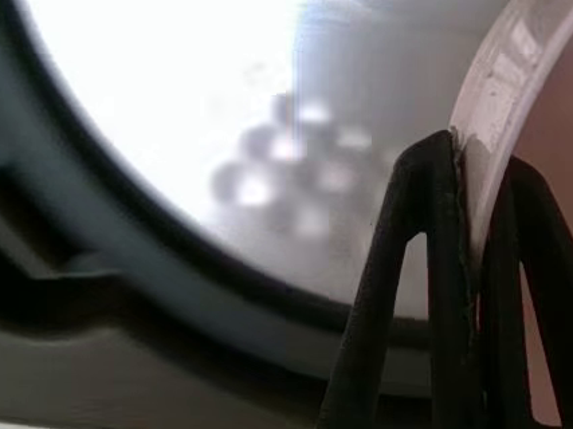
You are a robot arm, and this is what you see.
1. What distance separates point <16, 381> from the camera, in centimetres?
21.6 cm.
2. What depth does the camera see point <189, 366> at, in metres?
0.209 m.
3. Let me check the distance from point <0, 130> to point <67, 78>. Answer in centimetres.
2.0 cm.
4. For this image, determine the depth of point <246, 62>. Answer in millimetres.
200 mm.
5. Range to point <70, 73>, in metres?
0.204 m.
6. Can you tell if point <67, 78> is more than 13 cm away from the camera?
Yes.
